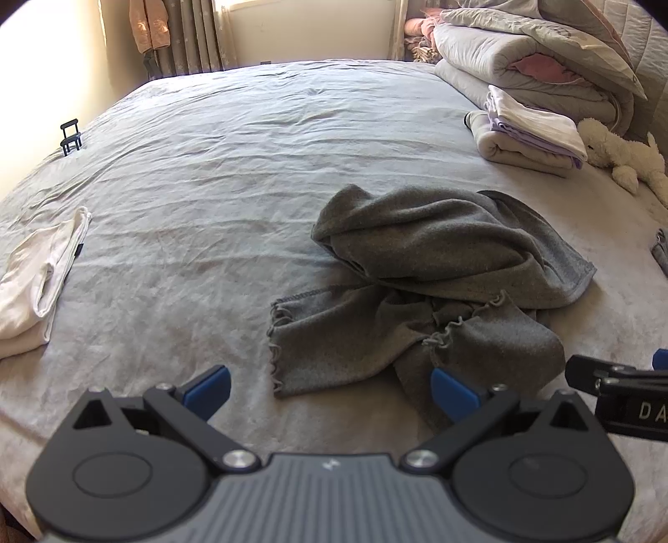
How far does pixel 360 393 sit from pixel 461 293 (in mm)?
108

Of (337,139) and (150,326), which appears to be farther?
(337,139)

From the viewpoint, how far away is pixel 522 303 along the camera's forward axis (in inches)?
8.95

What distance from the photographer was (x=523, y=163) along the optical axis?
441 millimetres

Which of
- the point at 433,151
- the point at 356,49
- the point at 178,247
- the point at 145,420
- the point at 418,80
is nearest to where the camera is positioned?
the point at 145,420

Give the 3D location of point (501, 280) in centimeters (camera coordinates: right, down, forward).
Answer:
(14.1, -1.1, 23.0)

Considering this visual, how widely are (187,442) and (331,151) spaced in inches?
18.91

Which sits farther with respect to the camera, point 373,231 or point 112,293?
point 112,293

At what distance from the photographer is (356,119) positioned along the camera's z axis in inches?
22.69

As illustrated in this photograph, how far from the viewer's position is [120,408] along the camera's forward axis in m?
0.081

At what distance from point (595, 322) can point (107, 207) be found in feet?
2.259

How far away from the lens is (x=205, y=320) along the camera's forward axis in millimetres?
258

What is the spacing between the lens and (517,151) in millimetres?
431

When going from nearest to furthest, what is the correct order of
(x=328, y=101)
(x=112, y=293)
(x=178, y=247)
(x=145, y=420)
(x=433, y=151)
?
(x=145, y=420) < (x=112, y=293) < (x=178, y=247) < (x=433, y=151) < (x=328, y=101)

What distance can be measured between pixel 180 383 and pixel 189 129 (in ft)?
2.113

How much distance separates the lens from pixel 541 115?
0.411 m

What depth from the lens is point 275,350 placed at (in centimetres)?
22.2

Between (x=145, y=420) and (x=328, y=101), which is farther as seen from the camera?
(x=328, y=101)

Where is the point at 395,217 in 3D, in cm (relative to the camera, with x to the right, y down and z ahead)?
(5.0, -5.8, 23.0)

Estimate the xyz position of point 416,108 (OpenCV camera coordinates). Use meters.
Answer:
(0.205, -0.442, 0.630)

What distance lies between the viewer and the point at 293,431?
0.195 metres

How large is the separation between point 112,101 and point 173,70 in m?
0.606

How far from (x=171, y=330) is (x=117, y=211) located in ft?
0.951
